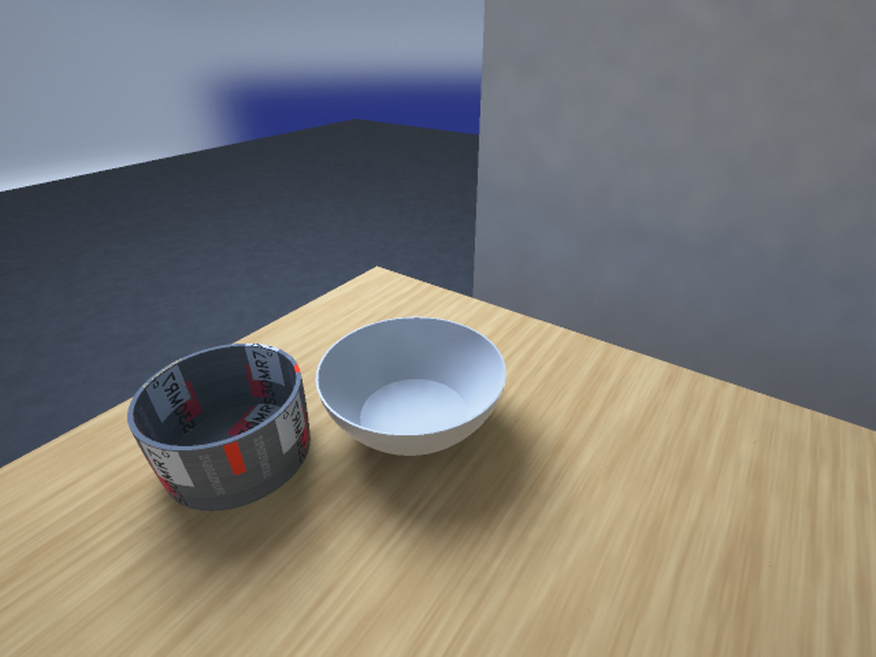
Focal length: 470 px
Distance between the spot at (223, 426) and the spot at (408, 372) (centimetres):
17.1 centimetres
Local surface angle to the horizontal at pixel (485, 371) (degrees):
62 deg
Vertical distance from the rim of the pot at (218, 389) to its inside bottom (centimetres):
6.4 centimetres
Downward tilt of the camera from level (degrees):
33 deg
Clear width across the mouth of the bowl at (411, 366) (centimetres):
15.2 centimetres
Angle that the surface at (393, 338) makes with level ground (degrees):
67 deg
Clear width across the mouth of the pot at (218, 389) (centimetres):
11.3 centimetres
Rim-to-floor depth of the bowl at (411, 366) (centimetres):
5.2 centimetres
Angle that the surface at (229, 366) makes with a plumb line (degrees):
1 deg
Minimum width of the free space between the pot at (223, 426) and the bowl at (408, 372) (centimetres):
1.0 centimetres
